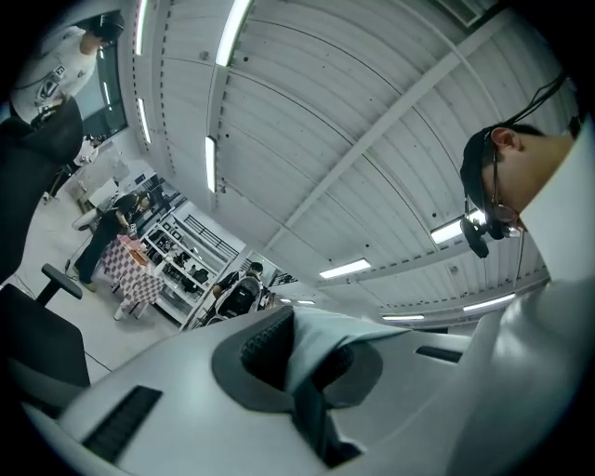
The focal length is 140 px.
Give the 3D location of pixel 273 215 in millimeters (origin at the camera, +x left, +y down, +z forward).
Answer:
(421, -473, 2882)

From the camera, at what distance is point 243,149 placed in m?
1.958

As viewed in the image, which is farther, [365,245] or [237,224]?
[237,224]

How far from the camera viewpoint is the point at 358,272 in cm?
306.1

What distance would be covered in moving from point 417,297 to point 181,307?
594.8 cm

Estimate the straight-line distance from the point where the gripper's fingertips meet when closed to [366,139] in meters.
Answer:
1.540

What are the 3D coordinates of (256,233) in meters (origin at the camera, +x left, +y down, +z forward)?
(1.051, -0.113, 3.817)

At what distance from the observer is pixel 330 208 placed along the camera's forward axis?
213.6 centimetres

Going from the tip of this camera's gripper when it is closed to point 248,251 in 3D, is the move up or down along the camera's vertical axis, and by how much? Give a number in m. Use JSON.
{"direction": "down", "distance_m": 0.331}

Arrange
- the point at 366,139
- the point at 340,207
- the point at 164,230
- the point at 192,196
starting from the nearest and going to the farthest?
the point at 366,139, the point at 340,207, the point at 164,230, the point at 192,196

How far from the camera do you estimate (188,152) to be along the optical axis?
7.996ft

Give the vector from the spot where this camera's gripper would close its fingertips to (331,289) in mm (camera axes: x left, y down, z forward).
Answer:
(-1178, 1591, 4110)

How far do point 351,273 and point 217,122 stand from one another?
4.041m

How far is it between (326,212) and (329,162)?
2.687ft

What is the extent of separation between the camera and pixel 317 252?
316.9cm

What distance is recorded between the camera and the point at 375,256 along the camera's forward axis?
2431 mm

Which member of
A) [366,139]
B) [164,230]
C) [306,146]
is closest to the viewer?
[366,139]

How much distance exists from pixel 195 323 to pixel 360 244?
148.92 inches

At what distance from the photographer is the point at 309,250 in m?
3.264

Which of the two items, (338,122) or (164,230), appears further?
(164,230)

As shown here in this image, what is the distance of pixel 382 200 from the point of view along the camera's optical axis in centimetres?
163.7

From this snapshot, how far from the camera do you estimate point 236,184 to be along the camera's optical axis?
2653 mm

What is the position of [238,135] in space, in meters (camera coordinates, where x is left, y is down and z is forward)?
(0.848, -1.574, 1.782)

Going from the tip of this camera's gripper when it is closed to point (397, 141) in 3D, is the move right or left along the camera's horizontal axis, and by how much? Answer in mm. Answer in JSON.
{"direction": "right", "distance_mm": 1063}

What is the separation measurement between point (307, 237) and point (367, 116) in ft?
7.494

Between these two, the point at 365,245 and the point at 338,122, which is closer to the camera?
the point at 338,122

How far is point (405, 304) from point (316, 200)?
3910 millimetres
